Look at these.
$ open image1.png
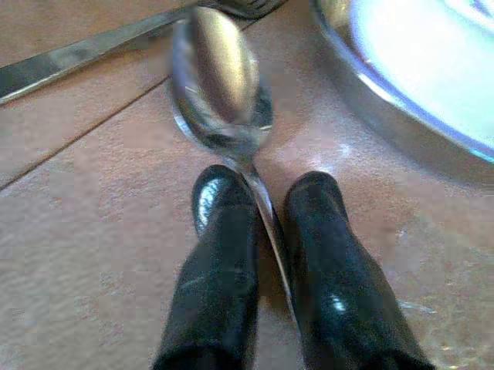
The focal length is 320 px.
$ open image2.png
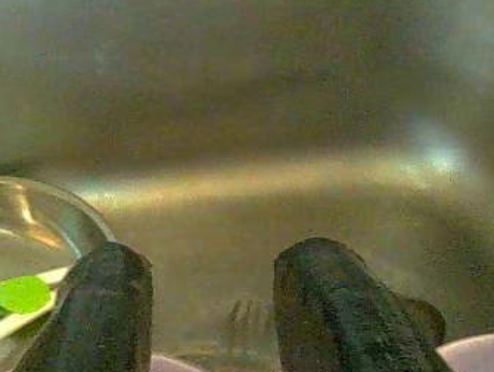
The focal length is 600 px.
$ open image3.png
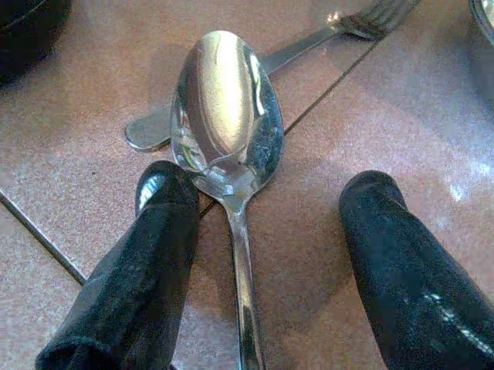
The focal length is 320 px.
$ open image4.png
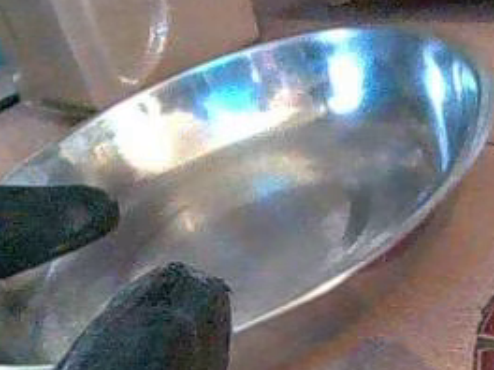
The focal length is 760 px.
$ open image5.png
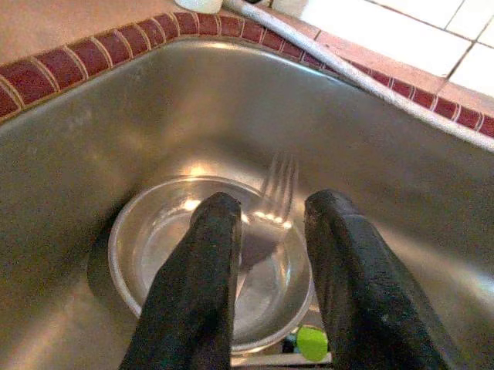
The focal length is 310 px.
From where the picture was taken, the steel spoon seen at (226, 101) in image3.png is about 11 centimetres away.
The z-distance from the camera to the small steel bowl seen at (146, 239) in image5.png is 24 centimetres.
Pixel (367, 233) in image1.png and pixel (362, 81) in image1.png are 6 centimetres apart.
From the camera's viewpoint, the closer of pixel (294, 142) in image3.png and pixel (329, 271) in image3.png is pixel (329, 271) in image3.png.
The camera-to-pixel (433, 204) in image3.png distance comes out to 12 centimetres.
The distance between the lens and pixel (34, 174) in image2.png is 31 centimetres.
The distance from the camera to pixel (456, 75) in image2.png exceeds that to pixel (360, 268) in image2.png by 24 centimetres.
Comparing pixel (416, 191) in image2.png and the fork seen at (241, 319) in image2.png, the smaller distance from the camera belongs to the fork seen at (241, 319) in image2.png.
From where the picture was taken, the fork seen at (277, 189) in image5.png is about 31 centimetres away.
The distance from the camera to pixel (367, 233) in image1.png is 12 centimetres.
